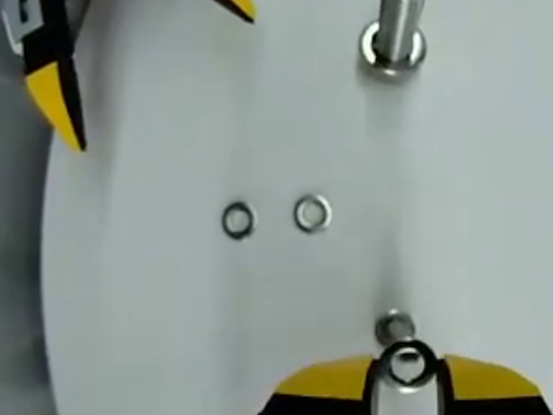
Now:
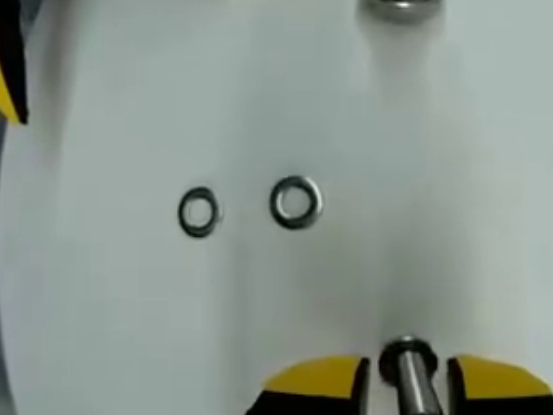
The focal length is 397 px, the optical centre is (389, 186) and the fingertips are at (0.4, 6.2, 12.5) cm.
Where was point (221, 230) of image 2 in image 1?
[255, 234]
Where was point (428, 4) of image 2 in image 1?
[409, 71]
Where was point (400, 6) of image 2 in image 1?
[388, 73]
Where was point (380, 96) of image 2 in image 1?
[372, 138]
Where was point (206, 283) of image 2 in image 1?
[236, 281]
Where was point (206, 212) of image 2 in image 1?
[244, 220]
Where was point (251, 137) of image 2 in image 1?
[277, 165]
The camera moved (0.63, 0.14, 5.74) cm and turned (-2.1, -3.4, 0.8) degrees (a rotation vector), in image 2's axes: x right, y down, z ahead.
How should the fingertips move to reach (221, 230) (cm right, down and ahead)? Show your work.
Same point in image 1: (255, 234)
Lens distortion: noticeable, but triangulation still works here
Corrected for the turn = (255, 234) rotated by (2.1, 3.4, -0.8) degrees = (282, 220)
Disparity in x = 282 - 221 = 61 px
Pixels from centre = 282 - 389 = -107 px
Depth = (focal length * move right - pixels from centre * move ahead) / disparity = (397 * 0.63 - (-107) * 5.74) / 61 = (250.11 - (-614.18)) / 61 = 864.29 / 61 = 14.2 cm
Right of the camera ~ -6.5 cm
Down from the camera ~ 1.7 cm
Offset = (right, down, depth) - fingertips = (-6.5, 1.7, 14.2) - (0.4, 6.2, 12.5) = (-6.9, -4.5, 1.7) cm
If I closed now, would that point be between the fingertips? no
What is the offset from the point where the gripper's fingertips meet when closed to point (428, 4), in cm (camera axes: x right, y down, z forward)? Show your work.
Same point in image 1: (409, 71)
Lens distortion: too large to triangulate
Depth ~ 13.6 cm
Right of the camera ~ 1.4 cm
Down from the camera ~ -6.8 cm
Offset = (right, down, depth) - fingertips = (1.4, -6.8, 13.6) - (0.4, 6.2, 12.5) = (1.0, -13.0, 1.1) cm
If I closed now, would that point be between the fingertips? no
